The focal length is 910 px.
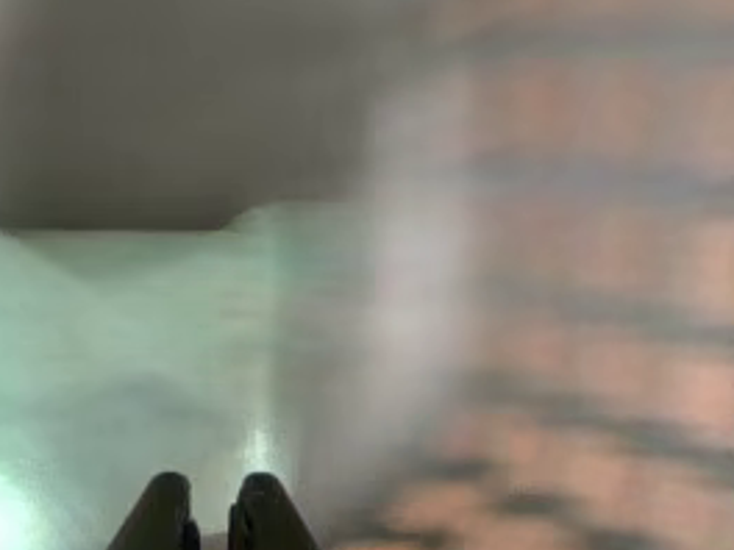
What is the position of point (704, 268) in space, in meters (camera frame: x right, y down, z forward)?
(0.079, -0.002, 0.232)

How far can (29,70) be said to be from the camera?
0.629 ft

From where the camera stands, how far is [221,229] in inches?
9.26

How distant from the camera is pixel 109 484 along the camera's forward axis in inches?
8.10

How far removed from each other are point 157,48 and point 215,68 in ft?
0.06

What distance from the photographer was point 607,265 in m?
0.25

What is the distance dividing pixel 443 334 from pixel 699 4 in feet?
0.39

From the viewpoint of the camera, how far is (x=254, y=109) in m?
0.24

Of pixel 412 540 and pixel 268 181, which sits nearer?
pixel 268 181

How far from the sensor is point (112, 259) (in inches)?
8.33

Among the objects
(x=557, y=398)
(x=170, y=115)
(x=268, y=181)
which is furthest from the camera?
(x=557, y=398)

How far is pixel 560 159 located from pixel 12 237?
144 mm

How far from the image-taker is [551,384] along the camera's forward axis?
0.26m

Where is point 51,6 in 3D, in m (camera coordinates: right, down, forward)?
(-0.071, -0.061, 0.192)

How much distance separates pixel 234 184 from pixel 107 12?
0.187 feet

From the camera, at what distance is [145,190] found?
21.8 centimetres

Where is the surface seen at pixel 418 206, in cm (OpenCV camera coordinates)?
(1.4, -2.1, 27.7)

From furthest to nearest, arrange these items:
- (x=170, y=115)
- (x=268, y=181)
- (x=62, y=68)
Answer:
1. (x=268, y=181)
2. (x=170, y=115)
3. (x=62, y=68)

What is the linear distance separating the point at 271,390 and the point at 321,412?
0.02m

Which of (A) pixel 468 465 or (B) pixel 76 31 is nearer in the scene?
(B) pixel 76 31

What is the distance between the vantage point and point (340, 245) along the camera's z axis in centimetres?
26.3

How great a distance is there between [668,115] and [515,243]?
2.24 inches

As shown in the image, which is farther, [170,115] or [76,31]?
[170,115]
